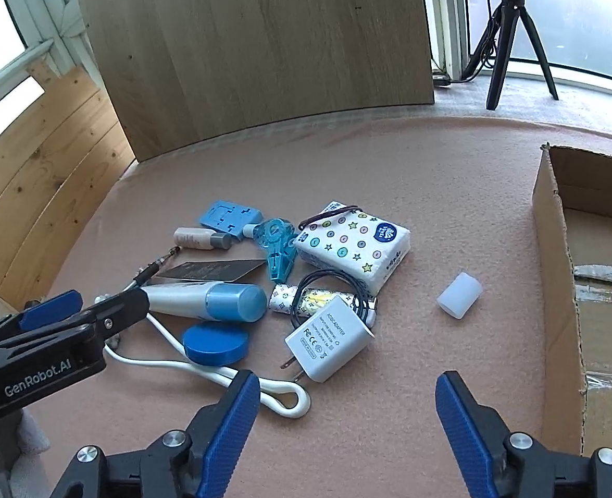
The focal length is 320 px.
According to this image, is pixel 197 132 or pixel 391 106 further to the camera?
pixel 197 132

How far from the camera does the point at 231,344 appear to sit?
21.9cm

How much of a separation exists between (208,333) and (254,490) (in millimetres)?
118

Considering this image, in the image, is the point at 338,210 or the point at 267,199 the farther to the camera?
the point at 267,199

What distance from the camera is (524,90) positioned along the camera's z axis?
382 millimetres

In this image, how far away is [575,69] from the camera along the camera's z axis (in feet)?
1.209

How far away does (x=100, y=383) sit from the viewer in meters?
0.263

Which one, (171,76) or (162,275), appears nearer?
(162,275)

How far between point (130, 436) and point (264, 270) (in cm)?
19.4

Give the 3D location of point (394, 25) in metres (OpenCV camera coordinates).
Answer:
(0.101, -0.297, 0.337)

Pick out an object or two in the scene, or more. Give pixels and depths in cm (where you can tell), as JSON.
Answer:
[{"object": "tissue pack", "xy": [352, 245], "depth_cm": 23.1}, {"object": "ring light tripod", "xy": [514, 23]}, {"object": "round blue lid", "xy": [215, 343], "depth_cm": 21.6}, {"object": "open cardboard box", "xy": [557, 263], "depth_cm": 15.5}, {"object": "white charger", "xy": [328, 345], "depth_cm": 19.1}, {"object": "wooden board", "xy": [260, 34], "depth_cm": 38.4}]

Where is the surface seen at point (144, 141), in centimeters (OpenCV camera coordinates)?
(-31.5, -21.5, 54.6)

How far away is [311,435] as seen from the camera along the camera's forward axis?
18.0cm

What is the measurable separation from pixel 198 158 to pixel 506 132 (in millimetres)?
437

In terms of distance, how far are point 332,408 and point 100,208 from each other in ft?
1.831

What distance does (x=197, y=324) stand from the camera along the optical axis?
0.789 ft

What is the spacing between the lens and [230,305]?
22.4cm

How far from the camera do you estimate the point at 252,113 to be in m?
0.473
